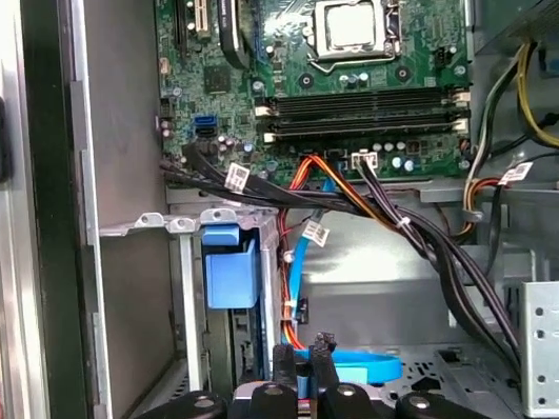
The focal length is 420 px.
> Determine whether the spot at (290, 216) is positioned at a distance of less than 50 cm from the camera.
yes
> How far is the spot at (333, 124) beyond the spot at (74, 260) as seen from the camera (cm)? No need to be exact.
13
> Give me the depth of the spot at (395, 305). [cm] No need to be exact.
35
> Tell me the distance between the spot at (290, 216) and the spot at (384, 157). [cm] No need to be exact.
9
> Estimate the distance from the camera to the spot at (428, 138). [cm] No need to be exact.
32
